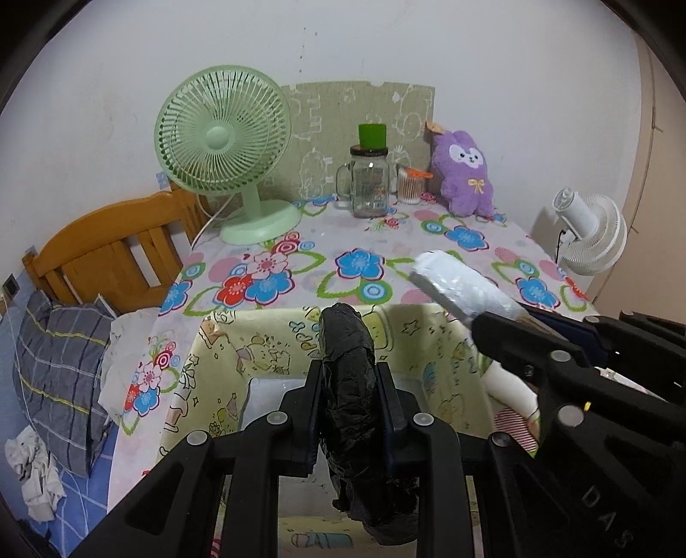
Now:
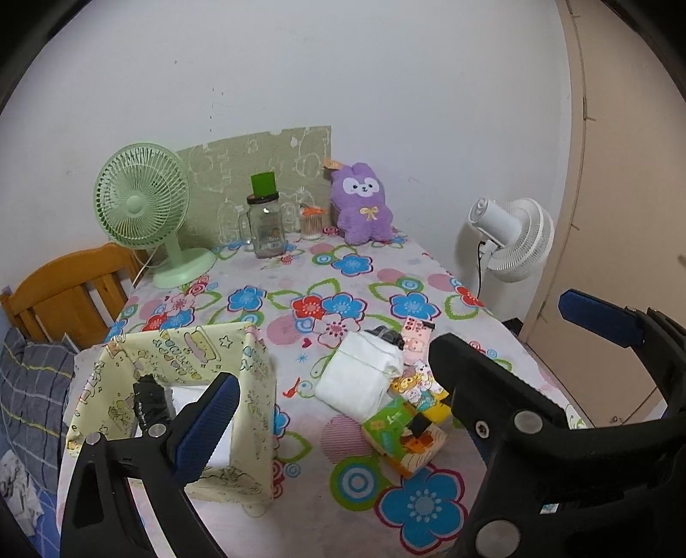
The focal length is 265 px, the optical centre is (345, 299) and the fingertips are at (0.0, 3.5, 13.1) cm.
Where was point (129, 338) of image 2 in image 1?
[241, 318]
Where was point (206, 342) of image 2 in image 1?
[381, 327]
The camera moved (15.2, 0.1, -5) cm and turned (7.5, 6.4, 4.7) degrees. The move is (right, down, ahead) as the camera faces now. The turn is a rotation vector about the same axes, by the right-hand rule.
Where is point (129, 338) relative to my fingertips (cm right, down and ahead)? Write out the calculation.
In image 1: (241, 318)
Lens distortion: too large to triangulate
Depth ≈ 22.5 cm
Right of the camera ≈ -24.7 cm
Down from the camera ≈ 4.4 cm
From the fingertips = (right, down, depth) - fingertips = (-24.7, 4.4, 22.5) - (0.0, 3.5, 13.1) = (-24.7, 0.9, 9.4) cm
If I closed now, would that point be between the fingertips? no
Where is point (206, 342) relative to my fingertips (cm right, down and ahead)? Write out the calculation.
In image 1: (381, 327)
Lens distortion: too large to triangulate
Depth ≈ 24.3 cm
Right of the camera ≈ -14.4 cm
Down from the camera ≈ 4.4 cm
From the fingertips = (right, down, depth) - fingertips = (-14.4, 4.4, 24.3) - (0.0, 3.5, 13.1) = (-14.4, 0.9, 11.2) cm
If I closed now, would that point be between the fingertips? no
